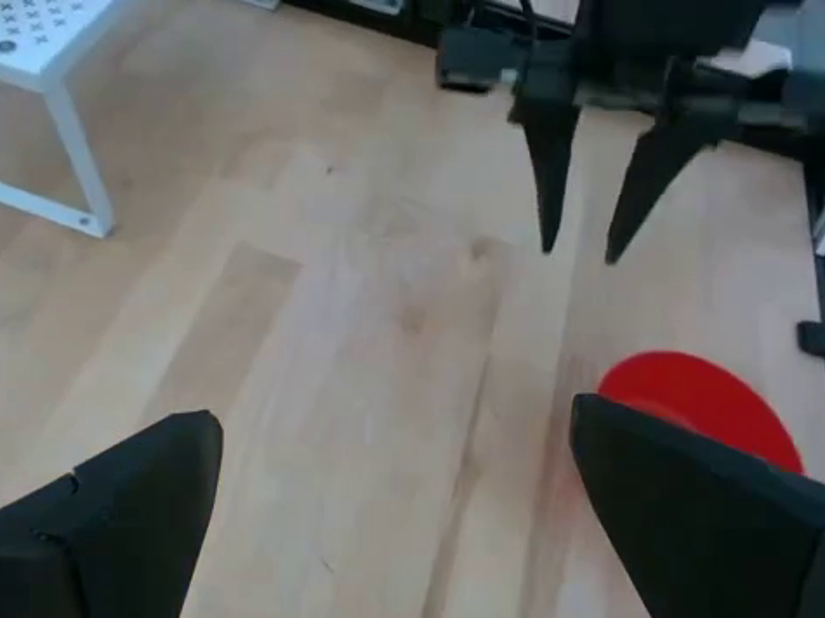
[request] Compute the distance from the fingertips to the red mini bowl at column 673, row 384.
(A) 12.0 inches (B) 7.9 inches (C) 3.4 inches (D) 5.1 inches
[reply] (A) 12.0 inches
